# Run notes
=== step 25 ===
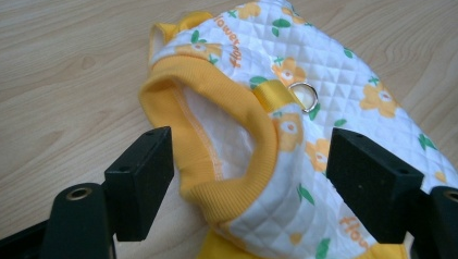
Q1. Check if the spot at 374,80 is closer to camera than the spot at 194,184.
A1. no

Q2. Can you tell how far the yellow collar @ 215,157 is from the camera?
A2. 5.9 inches

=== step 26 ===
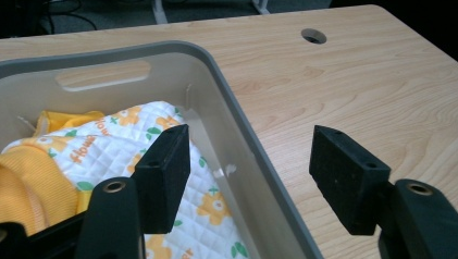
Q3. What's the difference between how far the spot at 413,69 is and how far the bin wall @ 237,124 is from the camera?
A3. 8.8 inches

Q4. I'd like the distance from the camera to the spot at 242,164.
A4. 7.9 inches

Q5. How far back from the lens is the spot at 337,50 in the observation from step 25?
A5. 6.9 inches

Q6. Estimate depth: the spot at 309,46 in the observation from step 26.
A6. 16.3 inches

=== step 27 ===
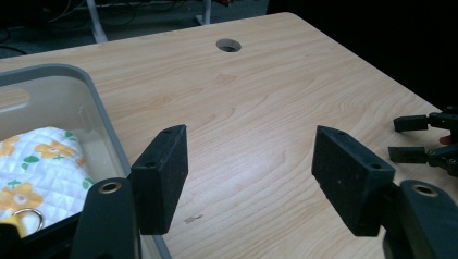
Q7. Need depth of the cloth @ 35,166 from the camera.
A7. 7.9 inches

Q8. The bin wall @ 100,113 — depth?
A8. 7.7 inches

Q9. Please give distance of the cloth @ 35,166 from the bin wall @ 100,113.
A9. 3.0 inches

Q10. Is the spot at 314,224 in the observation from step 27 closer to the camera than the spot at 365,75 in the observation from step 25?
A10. no

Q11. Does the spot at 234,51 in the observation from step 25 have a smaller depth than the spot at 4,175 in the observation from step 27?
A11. yes

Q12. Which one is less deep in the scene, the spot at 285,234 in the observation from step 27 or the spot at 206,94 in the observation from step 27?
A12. the spot at 285,234 in the observation from step 27

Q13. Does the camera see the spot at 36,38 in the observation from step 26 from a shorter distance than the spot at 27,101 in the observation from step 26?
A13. no

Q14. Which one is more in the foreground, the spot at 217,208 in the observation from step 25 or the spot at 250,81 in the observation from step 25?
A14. the spot at 217,208 in the observation from step 25

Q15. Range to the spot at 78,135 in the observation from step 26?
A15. 8.2 inches

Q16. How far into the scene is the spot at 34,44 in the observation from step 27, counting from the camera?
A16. 55.0 inches

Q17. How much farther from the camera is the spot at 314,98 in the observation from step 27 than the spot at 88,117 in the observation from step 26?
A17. 6.0 inches

